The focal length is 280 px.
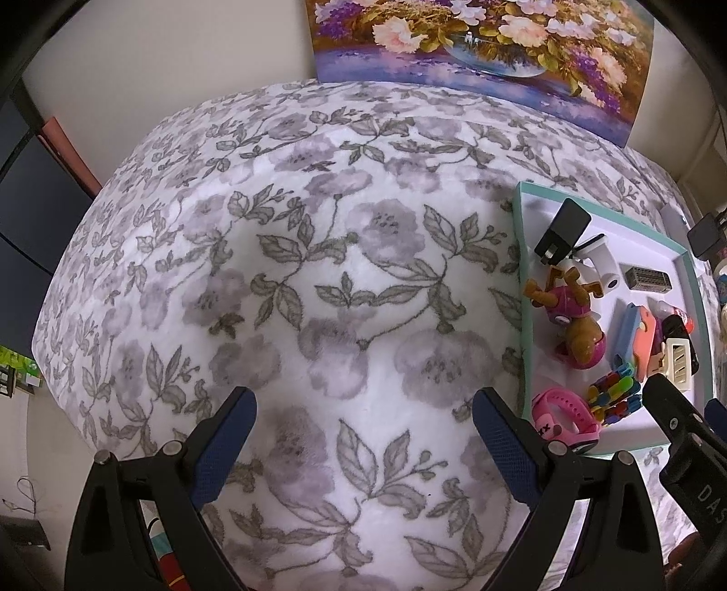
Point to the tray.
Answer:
[523,296]

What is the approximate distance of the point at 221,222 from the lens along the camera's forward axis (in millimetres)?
266

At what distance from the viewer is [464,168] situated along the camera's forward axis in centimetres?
25.8

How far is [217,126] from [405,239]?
43.1cm

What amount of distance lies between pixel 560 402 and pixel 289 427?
0.200m

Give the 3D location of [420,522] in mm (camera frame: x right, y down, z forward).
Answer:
(40, 144, 149)

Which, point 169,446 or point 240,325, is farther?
point 240,325

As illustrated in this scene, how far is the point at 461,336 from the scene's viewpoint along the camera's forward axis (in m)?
0.196

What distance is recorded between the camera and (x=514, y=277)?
0.208m

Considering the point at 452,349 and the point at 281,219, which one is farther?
the point at 281,219

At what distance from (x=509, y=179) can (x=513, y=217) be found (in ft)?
0.191

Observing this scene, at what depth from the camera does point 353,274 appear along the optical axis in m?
0.224

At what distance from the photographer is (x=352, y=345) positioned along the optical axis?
20.2 cm

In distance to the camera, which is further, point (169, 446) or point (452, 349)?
point (452, 349)

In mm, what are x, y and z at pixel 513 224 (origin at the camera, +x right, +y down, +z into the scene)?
(143, -83, 227)

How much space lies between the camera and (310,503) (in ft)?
0.527

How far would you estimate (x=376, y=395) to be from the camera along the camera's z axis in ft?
0.614

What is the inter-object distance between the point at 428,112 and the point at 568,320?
32.7cm
